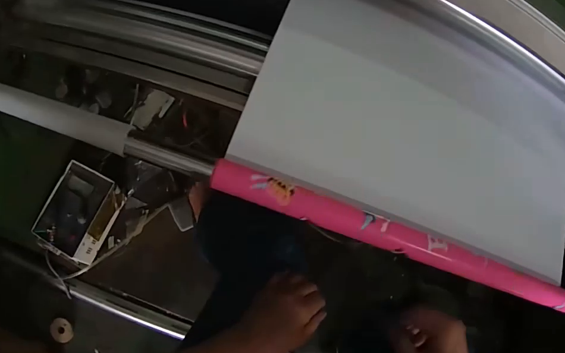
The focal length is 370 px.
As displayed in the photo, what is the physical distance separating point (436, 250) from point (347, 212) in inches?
3.86

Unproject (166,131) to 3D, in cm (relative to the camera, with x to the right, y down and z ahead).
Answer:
(-31.8, -12.8, 97.1)

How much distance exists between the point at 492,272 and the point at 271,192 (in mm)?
263

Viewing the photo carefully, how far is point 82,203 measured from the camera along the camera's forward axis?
0.779 metres

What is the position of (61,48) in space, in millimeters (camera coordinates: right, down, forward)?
(-265, -161, 367)

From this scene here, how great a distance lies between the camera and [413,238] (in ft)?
1.070

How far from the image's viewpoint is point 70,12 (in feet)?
1.250

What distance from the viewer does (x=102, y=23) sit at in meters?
0.381

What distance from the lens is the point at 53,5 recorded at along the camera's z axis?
382mm

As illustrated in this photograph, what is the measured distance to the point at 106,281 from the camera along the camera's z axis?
92.7 centimetres

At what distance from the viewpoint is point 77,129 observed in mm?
310

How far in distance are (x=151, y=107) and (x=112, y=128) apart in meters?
0.755

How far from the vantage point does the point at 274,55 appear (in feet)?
1.259

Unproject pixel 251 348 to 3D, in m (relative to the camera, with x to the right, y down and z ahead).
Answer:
(-0.032, 0.187, 0.364)

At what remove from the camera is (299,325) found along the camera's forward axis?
1.289 feet

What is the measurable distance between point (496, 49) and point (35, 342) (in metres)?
1.265

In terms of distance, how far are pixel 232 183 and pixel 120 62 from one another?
0.206 meters

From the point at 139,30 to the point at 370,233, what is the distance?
1.117ft
